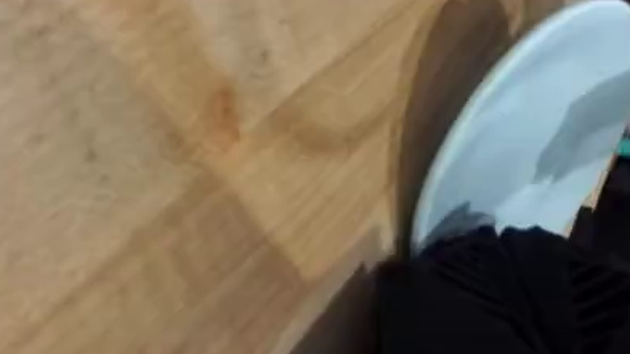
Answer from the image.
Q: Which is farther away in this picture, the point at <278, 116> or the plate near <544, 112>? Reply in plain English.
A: Out of the point at <278, 116> and the plate near <544, 112>, the one further from the camera is the plate near <544, 112>.
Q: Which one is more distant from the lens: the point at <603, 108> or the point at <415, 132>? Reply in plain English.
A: Given the point at <603, 108> and the point at <415, 132>, the farther one from the lens is the point at <603, 108>.
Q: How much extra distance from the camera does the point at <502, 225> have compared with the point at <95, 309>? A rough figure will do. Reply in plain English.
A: Relative to the camera, the point at <502, 225> is deeper than the point at <95, 309> by 11 cm.
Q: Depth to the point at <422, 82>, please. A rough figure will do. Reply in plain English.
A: Looking through the camera, the point at <422, 82> is about 17 cm away.
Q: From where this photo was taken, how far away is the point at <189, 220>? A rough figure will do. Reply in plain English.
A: The camera is separated from the point at <189, 220> by 10 cm.
